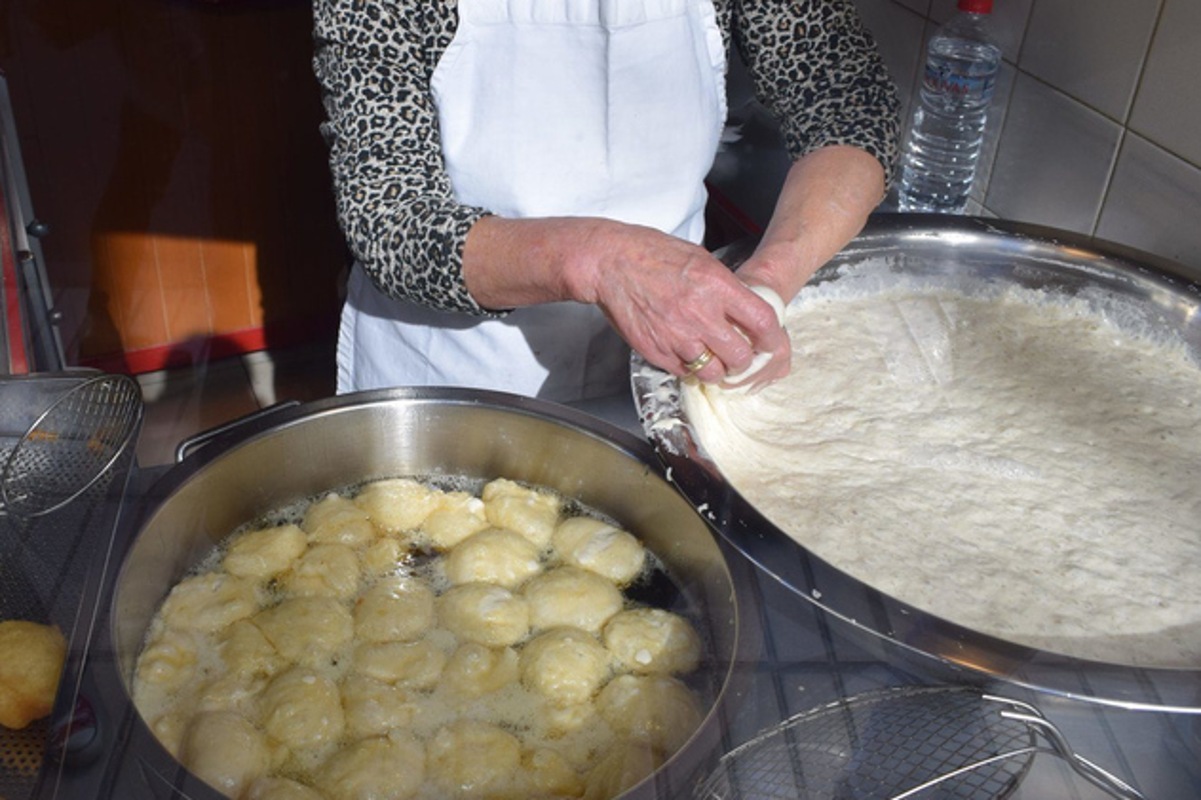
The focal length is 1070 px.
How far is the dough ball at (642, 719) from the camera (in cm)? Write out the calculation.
Edge pixels: (595, 709), (701, 709)
Real size ≈ 8.4 cm
Apparent size = 701 − 595 = 106 px
Depth = focal length × real size / apparent size = 1070 × 8.4 / 106 = 84.8 cm
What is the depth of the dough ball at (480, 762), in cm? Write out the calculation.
Edge pixels: (427, 758), (522, 758)
Real size ≈ 7.3 cm
Apparent size = 522 − 427 = 95 px
Depth = focal length × real size / apparent size = 1070 × 7.3 / 95 = 82.2 cm
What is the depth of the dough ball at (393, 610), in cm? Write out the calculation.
Edge pixels: (353, 610), (435, 609)
Real size ≈ 7.4 cm
Apparent size = √((435 − 353)² + (610 − 609)²) = 82 px
Depth = focal length × real size / apparent size = 1070 × 7.4 / 82 = 96.6 cm
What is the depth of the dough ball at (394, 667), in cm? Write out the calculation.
Edge pixels: (352, 664), (446, 664)
Real size ≈ 8.0 cm
Apparent size = 446 − 352 = 94 px
Depth = focal length × real size / apparent size = 1070 × 8.0 / 94 = 91.1 cm
